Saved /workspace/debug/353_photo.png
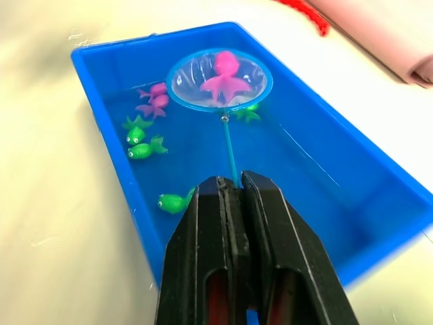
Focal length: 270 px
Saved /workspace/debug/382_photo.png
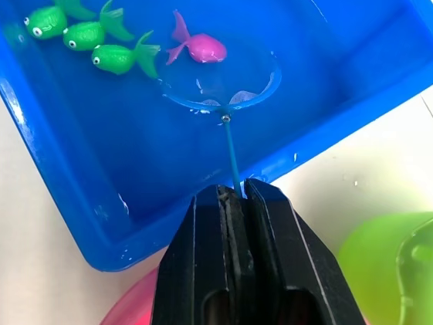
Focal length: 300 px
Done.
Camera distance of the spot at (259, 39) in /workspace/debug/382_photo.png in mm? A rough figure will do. 212 mm
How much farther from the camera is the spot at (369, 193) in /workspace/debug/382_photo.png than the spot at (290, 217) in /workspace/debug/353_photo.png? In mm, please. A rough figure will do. 156 mm
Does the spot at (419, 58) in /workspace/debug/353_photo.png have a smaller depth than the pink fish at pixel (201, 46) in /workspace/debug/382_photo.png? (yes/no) No
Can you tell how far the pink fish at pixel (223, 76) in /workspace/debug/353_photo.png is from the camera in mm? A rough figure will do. 195 mm
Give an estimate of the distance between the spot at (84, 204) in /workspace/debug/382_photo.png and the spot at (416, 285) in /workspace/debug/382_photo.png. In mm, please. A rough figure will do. 133 mm
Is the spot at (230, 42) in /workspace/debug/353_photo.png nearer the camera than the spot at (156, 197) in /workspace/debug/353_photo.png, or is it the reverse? The spot at (156, 197) in /workspace/debug/353_photo.png
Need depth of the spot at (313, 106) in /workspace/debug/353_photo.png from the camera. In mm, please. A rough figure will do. 258 mm
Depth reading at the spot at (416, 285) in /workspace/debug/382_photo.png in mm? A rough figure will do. 122 mm
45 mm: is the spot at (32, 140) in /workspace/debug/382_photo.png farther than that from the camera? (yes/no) Yes
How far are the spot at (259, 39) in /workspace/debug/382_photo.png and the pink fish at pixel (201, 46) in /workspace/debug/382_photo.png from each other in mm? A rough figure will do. 51 mm
